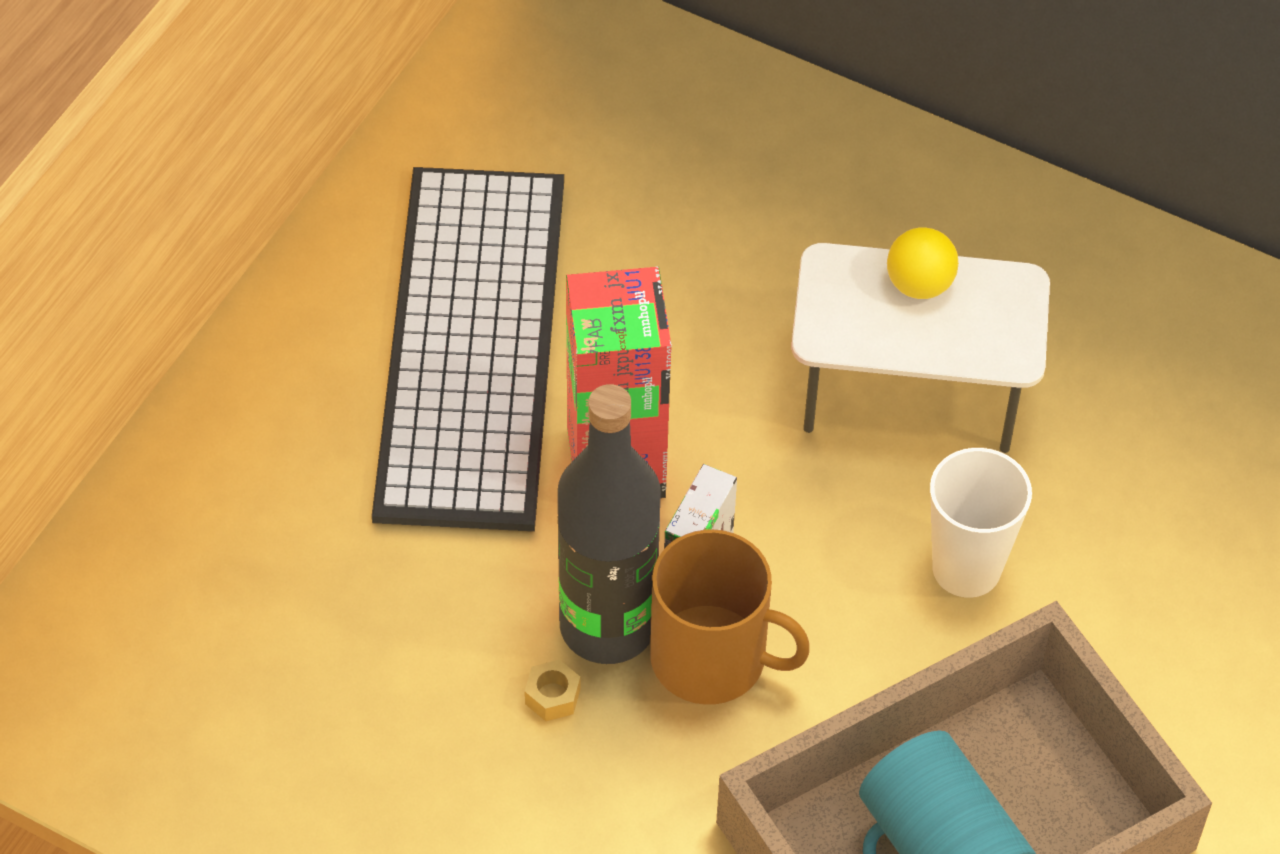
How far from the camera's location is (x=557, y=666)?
8.098 feet

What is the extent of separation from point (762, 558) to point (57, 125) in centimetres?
61.2

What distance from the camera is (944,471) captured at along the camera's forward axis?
2.48 metres

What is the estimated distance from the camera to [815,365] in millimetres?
2529

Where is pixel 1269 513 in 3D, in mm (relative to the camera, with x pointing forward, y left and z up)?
(2581, -506, -69)

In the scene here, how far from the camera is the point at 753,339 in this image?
2.67 metres

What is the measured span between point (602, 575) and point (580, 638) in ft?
0.34

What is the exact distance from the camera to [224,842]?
2.40 metres

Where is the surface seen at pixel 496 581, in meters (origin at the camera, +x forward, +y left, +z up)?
(2.535, 0.113, -0.122)

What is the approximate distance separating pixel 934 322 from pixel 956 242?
0.20m

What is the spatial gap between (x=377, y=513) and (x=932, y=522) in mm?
440

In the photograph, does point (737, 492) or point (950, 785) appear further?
point (737, 492)

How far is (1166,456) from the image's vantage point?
2.61 meters

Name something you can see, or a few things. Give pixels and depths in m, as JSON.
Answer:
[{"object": "keyboard", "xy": [470, 351], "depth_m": 2.644}, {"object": "ball", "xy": [922, 263], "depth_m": 2.517}]

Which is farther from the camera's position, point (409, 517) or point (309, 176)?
point (309, 176)

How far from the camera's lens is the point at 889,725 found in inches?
95.18

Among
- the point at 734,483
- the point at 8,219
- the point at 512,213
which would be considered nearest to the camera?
the point at 8,219

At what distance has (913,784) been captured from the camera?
2325mm
